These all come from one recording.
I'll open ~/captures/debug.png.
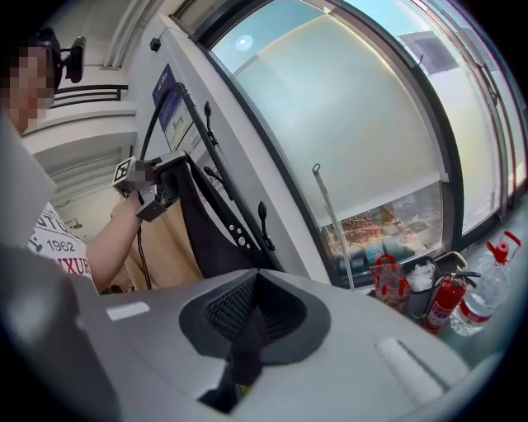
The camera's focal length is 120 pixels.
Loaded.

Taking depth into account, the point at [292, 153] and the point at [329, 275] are 0.85 m apart.
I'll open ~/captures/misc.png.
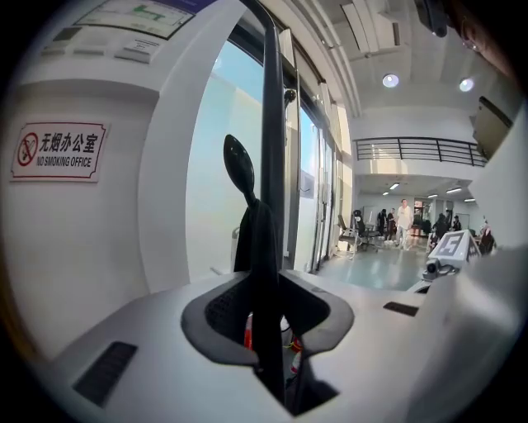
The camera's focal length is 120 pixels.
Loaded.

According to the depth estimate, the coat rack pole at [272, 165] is 0.11 m from the camera.
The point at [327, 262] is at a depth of 2.34 m.
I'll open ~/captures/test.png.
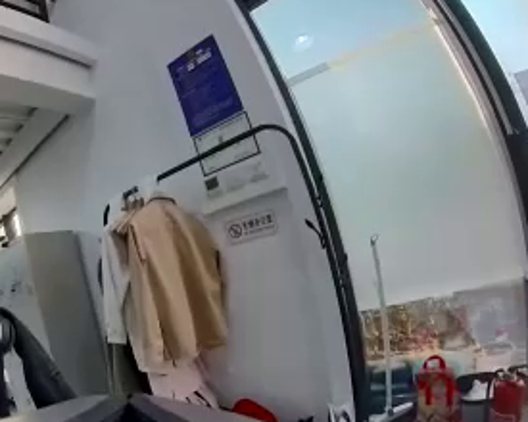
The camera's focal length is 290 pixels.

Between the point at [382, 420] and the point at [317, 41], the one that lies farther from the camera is the point at [317, 41].
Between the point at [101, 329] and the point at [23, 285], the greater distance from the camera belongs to the point at [101, 329].
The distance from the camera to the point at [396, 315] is 1.62 m.
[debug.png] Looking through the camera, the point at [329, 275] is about 0.75 m away.
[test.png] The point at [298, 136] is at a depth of 1.55 m.
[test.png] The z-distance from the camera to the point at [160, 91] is 1.52 m.
